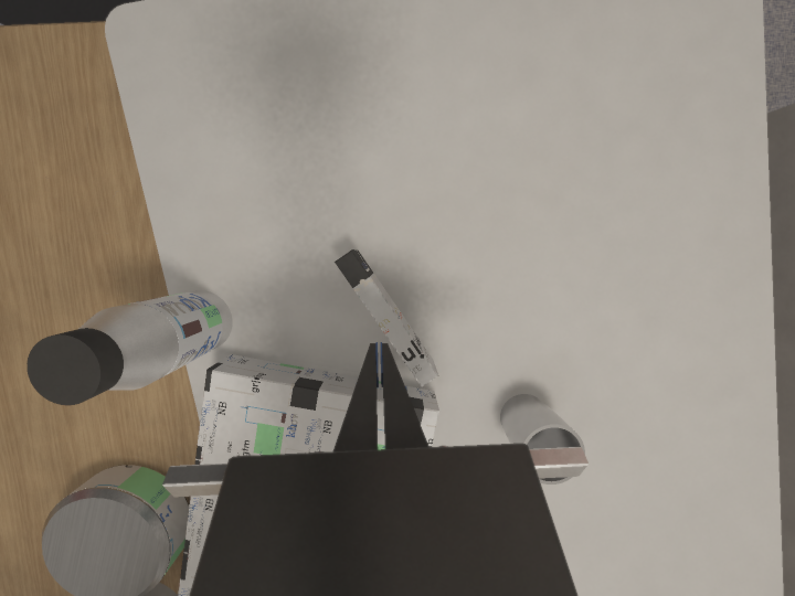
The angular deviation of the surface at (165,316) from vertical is 0 deg.
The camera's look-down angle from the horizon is 83 deg.
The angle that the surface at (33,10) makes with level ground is 90 deg.
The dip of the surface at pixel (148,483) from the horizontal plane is 90 deg.
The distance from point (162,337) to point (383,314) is 115 millimetres.
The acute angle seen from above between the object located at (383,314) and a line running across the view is 56 deg.
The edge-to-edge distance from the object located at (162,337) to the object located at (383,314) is 86 millimetres.
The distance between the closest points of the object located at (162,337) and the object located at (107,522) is 94 millimetres.
